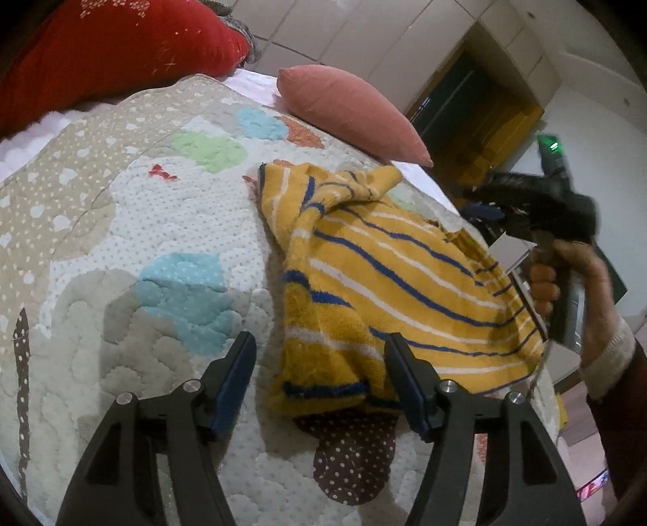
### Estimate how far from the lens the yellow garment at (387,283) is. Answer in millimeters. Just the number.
154

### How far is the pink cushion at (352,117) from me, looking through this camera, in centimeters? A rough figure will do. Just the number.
43

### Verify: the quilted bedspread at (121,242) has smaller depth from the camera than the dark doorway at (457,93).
yes

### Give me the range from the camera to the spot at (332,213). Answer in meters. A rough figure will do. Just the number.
0.16

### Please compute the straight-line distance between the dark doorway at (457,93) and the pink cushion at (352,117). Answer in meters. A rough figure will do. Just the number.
2.96

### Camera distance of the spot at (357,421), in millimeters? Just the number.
107

